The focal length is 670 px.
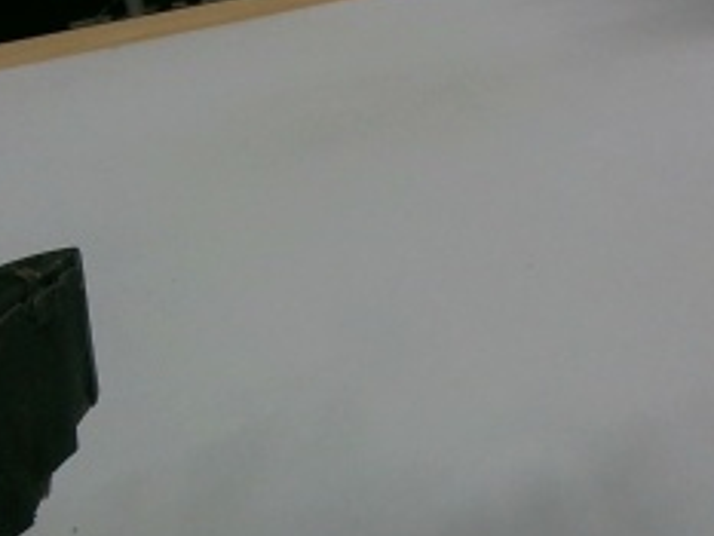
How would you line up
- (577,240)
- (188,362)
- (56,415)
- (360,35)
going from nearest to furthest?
(56,415)
(188,362)
(577,240)
(360,35)

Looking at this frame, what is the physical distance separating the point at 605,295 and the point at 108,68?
288 mm

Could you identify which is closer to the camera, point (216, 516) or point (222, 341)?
point (216, 516)

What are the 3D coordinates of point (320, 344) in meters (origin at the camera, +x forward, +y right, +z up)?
(0.204, -0.011, -0.023)

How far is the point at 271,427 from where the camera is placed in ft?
0.597

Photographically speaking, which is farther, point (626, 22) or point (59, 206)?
point (626, 22)

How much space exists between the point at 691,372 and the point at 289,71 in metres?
0.247

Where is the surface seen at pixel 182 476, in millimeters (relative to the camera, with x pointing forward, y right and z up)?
(171, -45, -53)

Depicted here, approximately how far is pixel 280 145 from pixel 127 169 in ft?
0.218

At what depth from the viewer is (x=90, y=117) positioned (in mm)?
321

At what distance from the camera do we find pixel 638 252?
0.761ft

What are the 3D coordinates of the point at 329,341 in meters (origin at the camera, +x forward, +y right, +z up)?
(0.205, -0.009, -0.022)

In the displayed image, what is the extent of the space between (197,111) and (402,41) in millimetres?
129

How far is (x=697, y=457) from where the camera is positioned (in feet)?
0.559

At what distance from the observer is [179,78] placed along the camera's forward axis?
0.351 meters

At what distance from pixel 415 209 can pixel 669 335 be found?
99 mm

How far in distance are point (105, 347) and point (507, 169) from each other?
0.168 meters

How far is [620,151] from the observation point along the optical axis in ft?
0.924

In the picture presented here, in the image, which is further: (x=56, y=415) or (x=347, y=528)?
(x=347, y=528)

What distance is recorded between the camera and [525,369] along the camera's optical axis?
194 millimetres

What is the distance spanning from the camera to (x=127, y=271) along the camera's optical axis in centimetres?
23.3

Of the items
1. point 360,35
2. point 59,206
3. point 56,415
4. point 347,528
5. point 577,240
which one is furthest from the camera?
point 360,35

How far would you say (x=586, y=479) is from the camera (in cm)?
16.7
